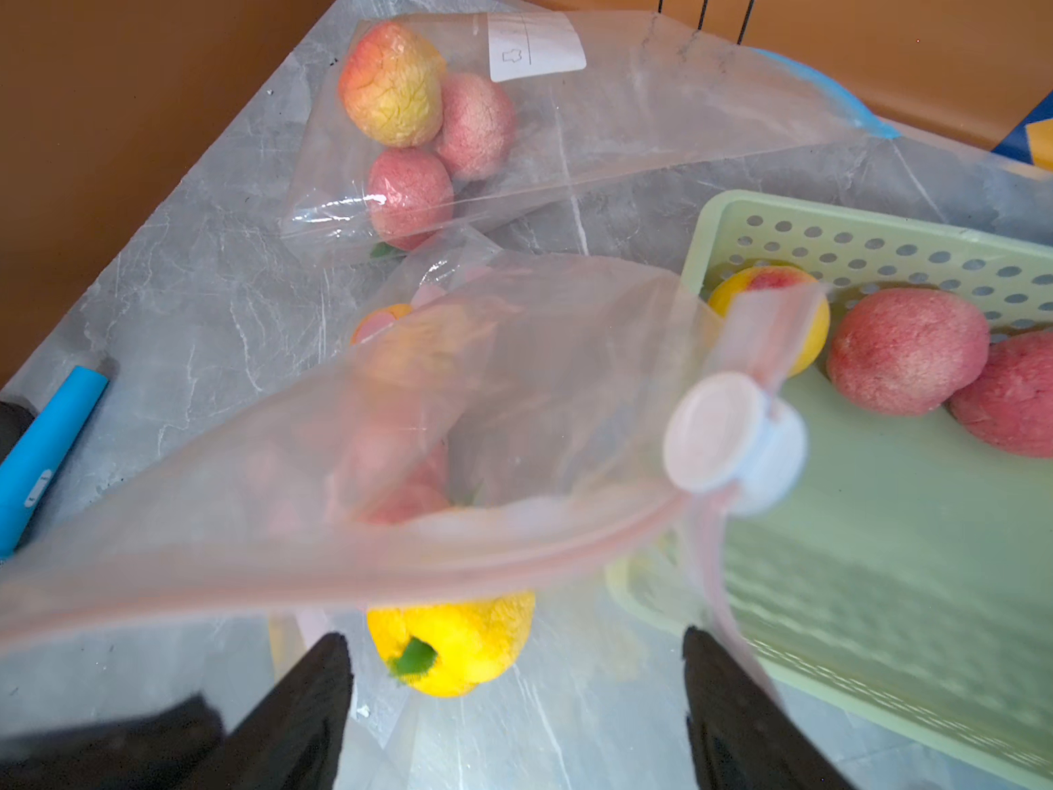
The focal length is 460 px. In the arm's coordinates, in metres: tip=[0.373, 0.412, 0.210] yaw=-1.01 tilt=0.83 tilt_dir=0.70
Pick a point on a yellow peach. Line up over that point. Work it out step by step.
Yellow peach: at (451, 649)
Where the gripper would land: (563, 607)
Offset right in the image: about -0.031 m
Offset up in the image: about -0.006 m
Image right, in the arm's axes = (cos(yaw), sin(yaw)) = (cos(-1.01), sin(-1.01)) = (0.532, -0.847)
Image up, in the arm's axes = (-sin(yaw), cos(yaw)) = (0.847, 0.532)
Move = offset right * image right + offset up * image up = -0.031 * (0.532, -0.847) + (-0.006) * (0.847, 0.532) = (-0.022, 0.023) m
Target = tip + move = (0.373, 0.412) + (-0.022, 0.023) = (0.351, 0.435) m
Length of the move = sqrt((-0.022)^2 + 0.023^2) = 0.032 m
Lined up before the move (within 0.02 m)? 0.032 >= 0.02, so no
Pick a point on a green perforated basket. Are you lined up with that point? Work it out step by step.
Green perforated basket: at (936, 562)
Where the gripper would land: (563, 607)
Offset right in the image: about 0.203 m
Offset up in the image: about 0.025 m
Image right, in the arm's axes = (cos(yaw), sin(yaw)) = (cos(-1.01), sin(-1.01)) = (0.532, -0.847)
Image up, in the arm's axes = (-sin(yaw), cos(yaw)) = (0.847, 0.532)
Move = offset right * image right + offset up * image up = 0.203 * (0.532, -0.847) + 0.025 * (0.847, 0.532) = (0.129, -0.159) m
Target = tip + move = (0.373, 0.412) + (0.129, -0.159) = (0.502, 0.253) m
Length of the move = sqrt(0.129^2 + (-0.159)^2) = 0.205 m
Lined up (within 0.02 m)? 0.205 >= 0.02, so no
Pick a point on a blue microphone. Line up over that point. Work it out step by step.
Blue microphone: at (20, 465)
Where the gripper would land: (563, 607)
Offset right in the image: about -0.376 m
Offset up in the image: about 0.080 m
Image right, in the arm's axes = (cos(yaw), sin(yaw)) = (cos(-1.01), sin(-1.01)) = (0.532, -0.847)
Image up, in the arm's axes = (-sin(yaw), cos(yaw)) = (0.847, 0.532)
Move = offset right * image right + offset up * image up = -0.376 * (0.532, -0.847) + 0.080 * (0.847, 0.532) = (-0.132, 0.361) m
Target = tip + move = (0.373, 0.412) + (-0.132, 0.361) = (0.241, 0.773) m
Length of the move = sqrt((-0.132)^2 + 0.361^2) = 0.384 m
Lined up before the move (within 0.02 m)? 0.384 >= 0.02, so no
